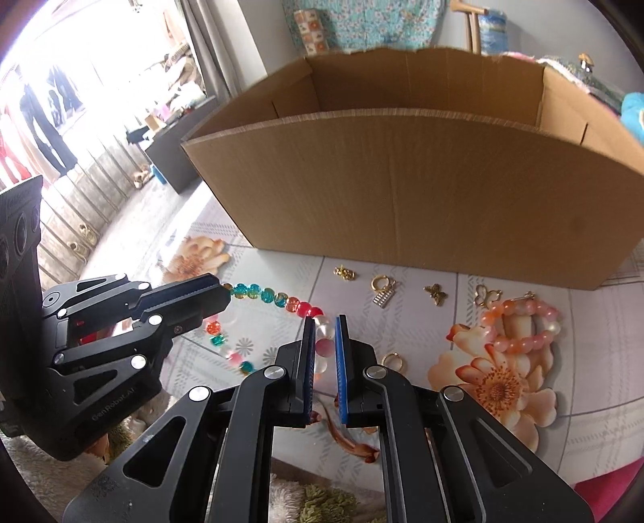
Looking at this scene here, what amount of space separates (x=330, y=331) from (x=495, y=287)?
10.7 cm

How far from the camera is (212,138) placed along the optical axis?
10.1cm

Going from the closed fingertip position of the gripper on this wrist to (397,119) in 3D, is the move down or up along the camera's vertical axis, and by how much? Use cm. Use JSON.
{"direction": "up", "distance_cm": 8.7}

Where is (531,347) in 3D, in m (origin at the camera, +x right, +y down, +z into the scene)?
(0.118, 0.049, 0.102)

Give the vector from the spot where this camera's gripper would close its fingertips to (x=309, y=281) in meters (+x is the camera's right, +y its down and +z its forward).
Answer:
(-0.013, -0.026, 0.025)

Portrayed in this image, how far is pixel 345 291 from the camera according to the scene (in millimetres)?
148

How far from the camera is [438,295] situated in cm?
13.9

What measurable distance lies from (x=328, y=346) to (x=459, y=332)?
0.076m

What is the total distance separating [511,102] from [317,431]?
0.327 m

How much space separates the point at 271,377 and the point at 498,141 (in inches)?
4.44

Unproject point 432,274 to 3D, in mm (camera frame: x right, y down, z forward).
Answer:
(65, 6, 147)

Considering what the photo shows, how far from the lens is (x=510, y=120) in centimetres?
17.7

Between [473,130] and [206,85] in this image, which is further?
[206,85]

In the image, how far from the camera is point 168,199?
50.26 inches

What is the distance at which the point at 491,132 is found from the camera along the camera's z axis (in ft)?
0.205

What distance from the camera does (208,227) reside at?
0.225m

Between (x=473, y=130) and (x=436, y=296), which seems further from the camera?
(x=436, y=296)

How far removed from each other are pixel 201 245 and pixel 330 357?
164mm

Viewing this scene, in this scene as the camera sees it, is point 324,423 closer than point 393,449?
No

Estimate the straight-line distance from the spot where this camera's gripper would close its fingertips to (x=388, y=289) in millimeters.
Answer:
45

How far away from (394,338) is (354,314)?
2.7 centimetres

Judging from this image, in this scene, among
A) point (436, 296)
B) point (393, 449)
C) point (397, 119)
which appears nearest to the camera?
point (393, 449)

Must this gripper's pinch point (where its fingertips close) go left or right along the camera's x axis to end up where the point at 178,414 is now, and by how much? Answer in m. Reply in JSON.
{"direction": "left", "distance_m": 0.045}

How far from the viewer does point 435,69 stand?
0.554 ft

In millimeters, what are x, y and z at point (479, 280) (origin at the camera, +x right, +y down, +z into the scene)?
(95, 10, 136)

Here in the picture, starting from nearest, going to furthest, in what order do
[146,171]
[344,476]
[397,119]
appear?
[397,119], [344,476], [146,171]

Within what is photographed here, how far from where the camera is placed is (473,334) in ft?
0.399
